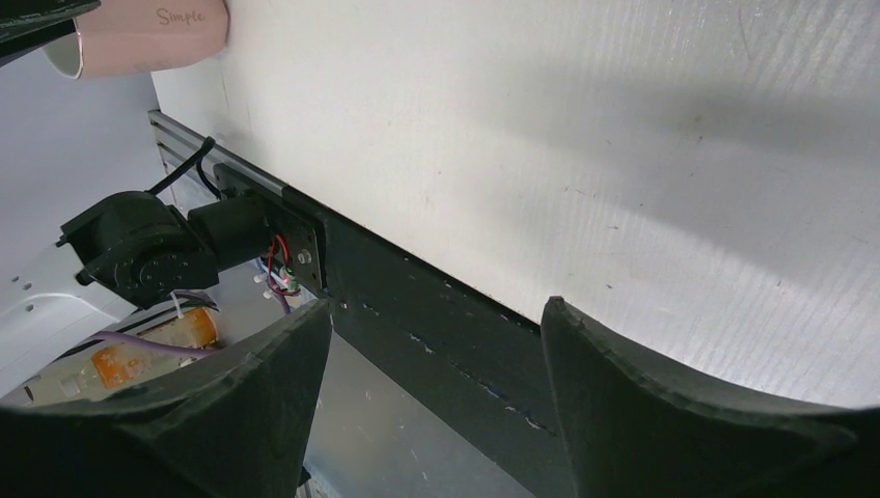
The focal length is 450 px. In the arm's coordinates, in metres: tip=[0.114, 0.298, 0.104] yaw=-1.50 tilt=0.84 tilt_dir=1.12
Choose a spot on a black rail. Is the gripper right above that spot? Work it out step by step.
Black rail: at (436, 301)
Spot straight below the gripper: (573, 224)
Offset right in the image ≈ -0.090 m
Offset up in the image ≈ -0.087 m
Image right, in the arm's axes = (cos(yaw), sin(yaw)) = (cos(-1.50), sin(-1.50)) = (0.071, -0.997)
Image up, in the arm's axes = (-sin(yaw), cos(yaw)) = (0.997, 0.071)
Move = offset right × image right + offset up × image up = -0.090 × (0.071, -0.997) + (-0.087) × (0.997, 0.071) = (-0.093, 0.084) m
Goal = tip + move = (0.114, 0.298) + (-0.093, 0.084) = (0.021, 0.382) m
Distance to move = √((-0.093)² + 0.084²) = 0.125 m
Lined up (within 0.02 m)? 0.125 ≥ 0.02, so no
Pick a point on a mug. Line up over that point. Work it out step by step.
Mug: at (146, 35)
Spot straight below the gripper: (573, 224)
Offset right in the image ≈ -0.307 m
Offset up in the image ≈ 0.073 m
Image right, in the arm's axes = (cos(yaw), sin(yaw)) = (cos(-1.50), sin(-1.50)) = (0.071, -0.997)
Image up, in the arm's axes = (-sin(yaw), cos(yaw)) = (0.997, 0.071)
Move = offset right × image right + offset up × image up = -0.307 × (0.071, -0.997) + 0.073 × (0.997, 0.071) = (0.051, 0.311) m
Goal = tip + move = (0.114, 0.298) + (0.051, 0.311) = (0.165, 0.609) m
Distance to move = √(0.051² + 0.311²) = 0.315 m
Already lined up (within 0.02 m)? 0.315 ≥ 0.02, so no
